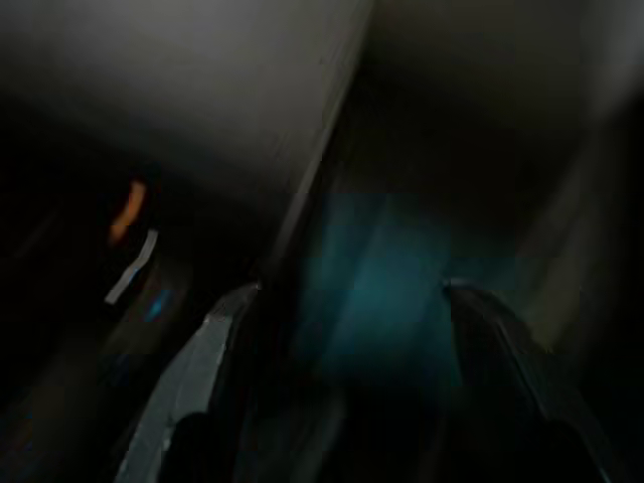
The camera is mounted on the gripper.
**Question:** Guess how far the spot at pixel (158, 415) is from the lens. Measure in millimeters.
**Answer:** Around 67 mm

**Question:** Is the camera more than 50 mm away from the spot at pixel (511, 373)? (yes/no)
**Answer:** Yes

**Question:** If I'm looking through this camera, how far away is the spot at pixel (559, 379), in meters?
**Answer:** Around 0.072 m

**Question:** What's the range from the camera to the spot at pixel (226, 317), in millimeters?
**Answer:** Around 86 mm

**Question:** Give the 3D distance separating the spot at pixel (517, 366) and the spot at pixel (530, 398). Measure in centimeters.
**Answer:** Around 0.7 cm

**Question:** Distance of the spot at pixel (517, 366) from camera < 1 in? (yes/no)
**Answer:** No

